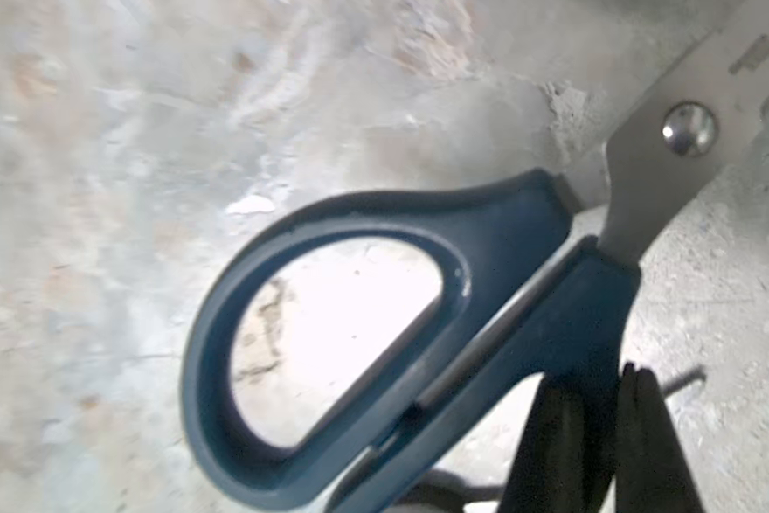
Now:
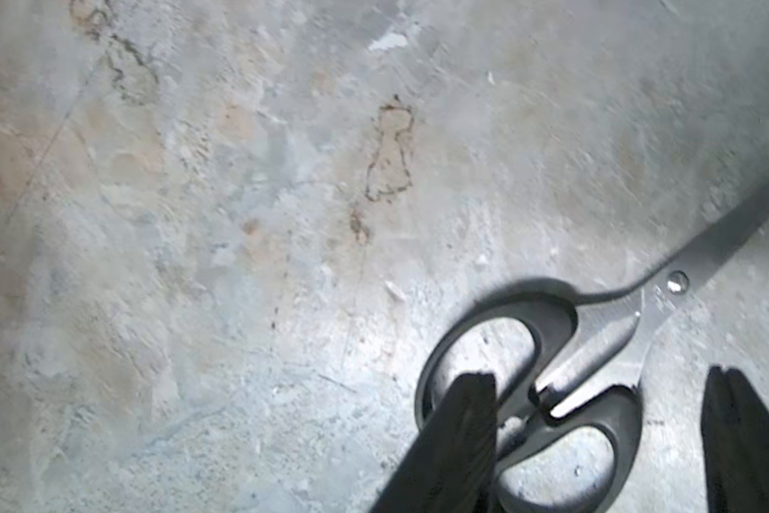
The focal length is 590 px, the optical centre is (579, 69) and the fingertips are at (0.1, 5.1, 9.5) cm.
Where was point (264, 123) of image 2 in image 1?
[100, 287]
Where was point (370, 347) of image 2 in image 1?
out of view
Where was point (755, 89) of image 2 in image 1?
[666, 284]
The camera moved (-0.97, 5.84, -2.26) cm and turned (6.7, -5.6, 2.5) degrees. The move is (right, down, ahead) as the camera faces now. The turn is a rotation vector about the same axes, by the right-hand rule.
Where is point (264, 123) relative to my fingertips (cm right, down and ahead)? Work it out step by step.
Same point in image 1: (100, 287)
Lens distortion: small
Without the rotation = (100, 287) rotated by (-6.7, 5.6, -2.5) degrees = (179, 370)
Parallax in y = 370 - 123 = 247 px
Pixels from centre = 370 - 69 = 301 px
Depth = (focal length * move down - pixels from centre * move ahead) / parallax = (590 * 5.84 - 301 * (-2.26)) / 247 = (3445.6 - (-680.26)) / 247 = 4125.86 / 247 = 16.7 cm
Right of the camera: about -9.0 cm
Down from the camera: about 1.4 cm
From the fingertips = (right, down, depth) - fingertips = (-9.0, 1.4, 16.7) - (0.1, 5.1, 9.5) = (-9.1, -3.7, 7.2) cm
Would the fingertips close on that exact spot? no
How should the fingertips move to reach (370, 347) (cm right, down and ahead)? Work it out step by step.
Same point in image 1: out of view, so can't triangulate
Estimated depth: about 16.8 cm
Right of the camera: about -6.0 cm
Down from the camera: about 7.4 cm
From the fingertips = (right, down, depth) - fingertips = (-6.0, 7.4, 16.8) - (0.1, 5.1, 9.5) = (-6.1, 2.3, 7.3) cm
Would the fingertips close on that exact spot? no
